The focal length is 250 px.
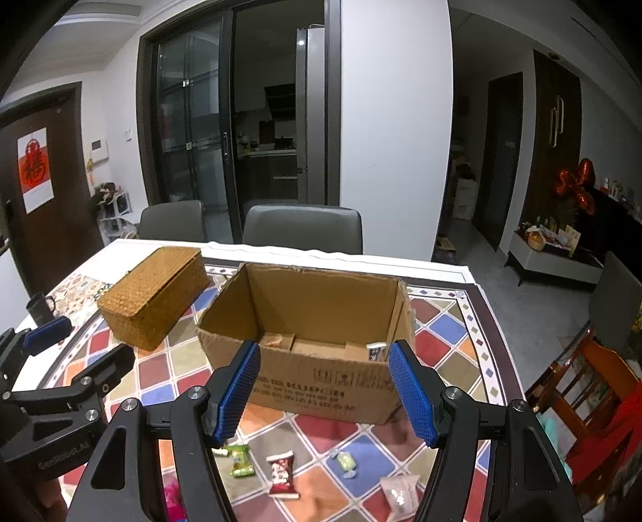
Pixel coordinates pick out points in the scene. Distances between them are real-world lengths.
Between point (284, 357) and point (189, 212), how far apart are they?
865 mm

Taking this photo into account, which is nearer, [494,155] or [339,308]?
[339,308]

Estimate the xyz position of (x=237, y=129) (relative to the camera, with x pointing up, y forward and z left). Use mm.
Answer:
(2284, 3202, 1359)

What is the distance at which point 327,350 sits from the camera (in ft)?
1.300

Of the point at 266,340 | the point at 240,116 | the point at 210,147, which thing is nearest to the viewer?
the point at 266,340

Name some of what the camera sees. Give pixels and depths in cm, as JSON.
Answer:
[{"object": "pale candy", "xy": [346, 462], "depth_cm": 23.8}, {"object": "cardboard box", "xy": [321, 378], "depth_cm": 23.2}]

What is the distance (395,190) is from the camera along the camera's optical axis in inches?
50.07

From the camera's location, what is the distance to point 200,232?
859 mm

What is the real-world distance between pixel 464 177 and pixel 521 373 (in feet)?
9.158

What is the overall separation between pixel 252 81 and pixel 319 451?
12.965 feet

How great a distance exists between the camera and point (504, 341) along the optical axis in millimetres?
392

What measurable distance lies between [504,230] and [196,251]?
2.786 meters

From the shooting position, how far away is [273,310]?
39.2 centimetres

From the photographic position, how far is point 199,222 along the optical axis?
2.802 ft

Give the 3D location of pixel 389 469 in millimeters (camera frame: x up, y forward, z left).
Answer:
(-241, 234, -81)

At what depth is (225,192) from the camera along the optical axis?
1.604 meters

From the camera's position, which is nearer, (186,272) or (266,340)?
(266,340)

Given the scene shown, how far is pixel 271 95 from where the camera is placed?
2741mm
